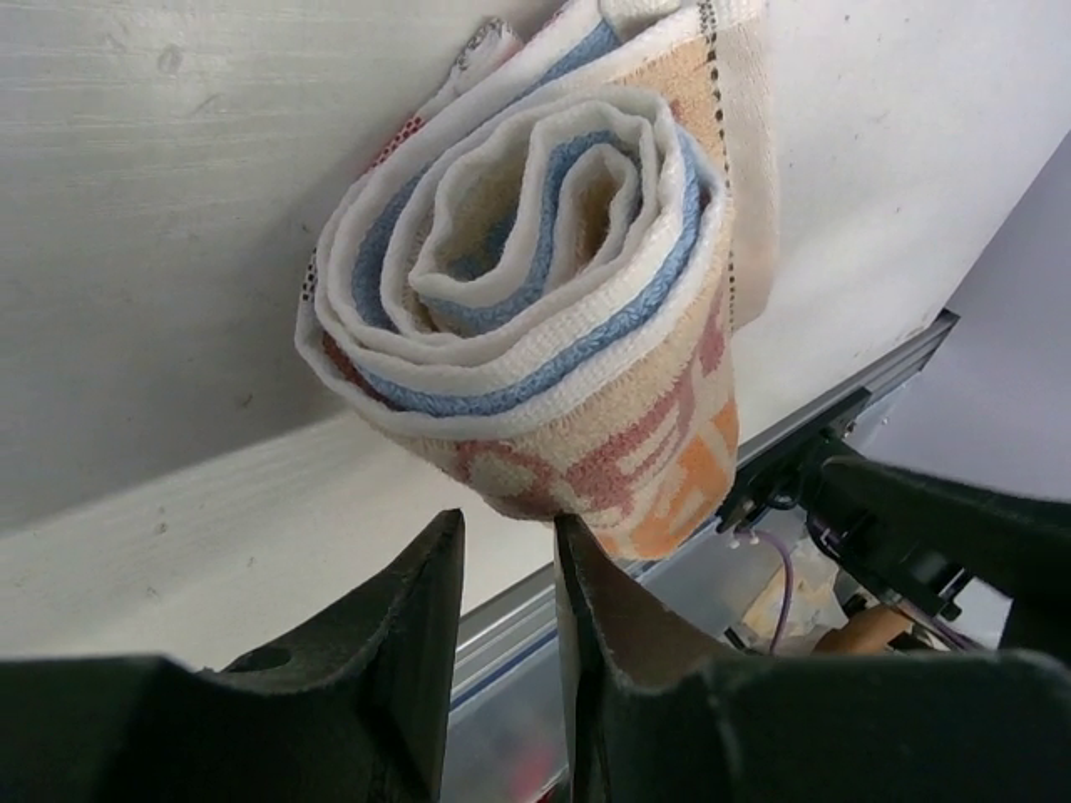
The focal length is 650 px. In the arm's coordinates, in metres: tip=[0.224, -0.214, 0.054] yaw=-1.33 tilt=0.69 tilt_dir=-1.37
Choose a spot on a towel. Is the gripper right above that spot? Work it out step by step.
Towel: pixel (532, 280)
Spot straight below the gripper: (400, 395)
Offset right in the image ≈ 0.010 m
Offset up in the image ≈ 0.060 m
Image right, in the arm's axes = (cos(yaw), sin(yaw)) = (cos(-1.33), sin(-1.33)) = (0.238, -0.971)
Image up, in the arm's axes = (-sin(yaw), cos(yaw)) = (0.971, 0.238)
Move = offset right × image right + offset up × image up = 0.010 × (0.238, -0.971) + 0.060 × (0.971, 0.238) = (0.061, 0.005) m
New position = tip + move = (0.224, -0.214) + (0.061, 0.005) = (0.285, -0.209) m
Distance to move = √(0.061² + 0.005²) = 0.061 m
Lined up (within 0.02 m)? 0.061 ≥ 0.02, so no
